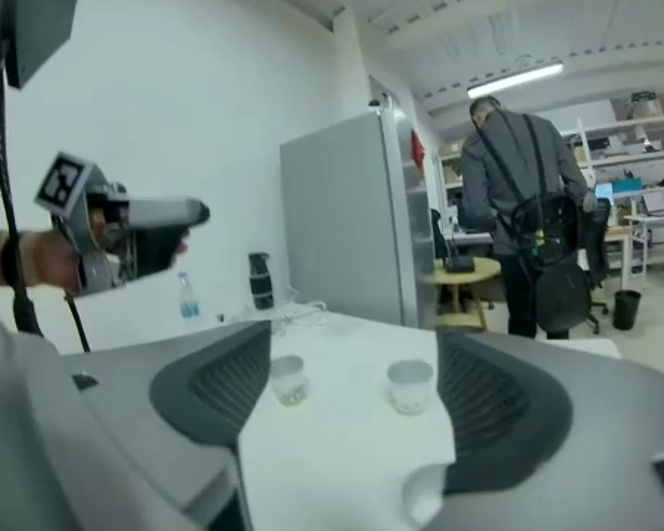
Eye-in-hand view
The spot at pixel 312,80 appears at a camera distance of 1.148 meters.
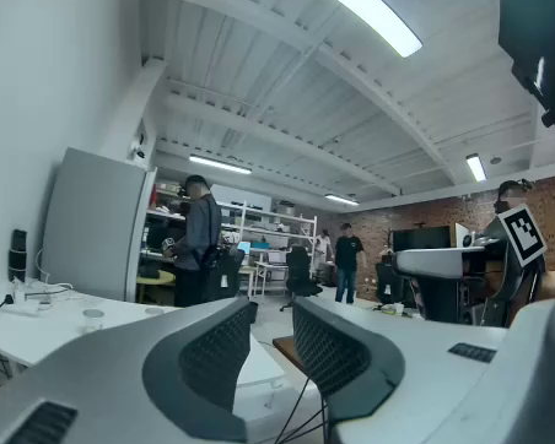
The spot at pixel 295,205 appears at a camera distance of 5.094 meters.
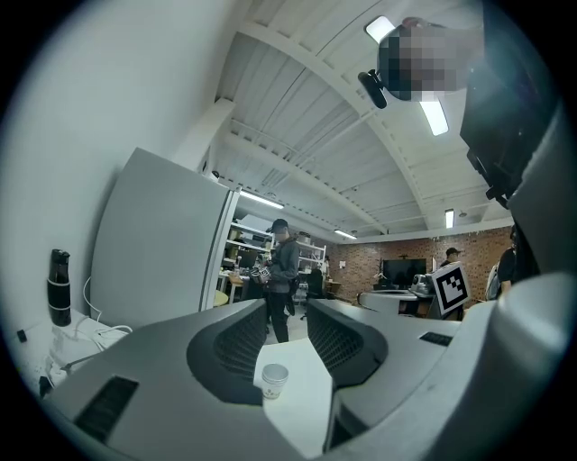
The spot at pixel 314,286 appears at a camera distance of 3.133 meters.
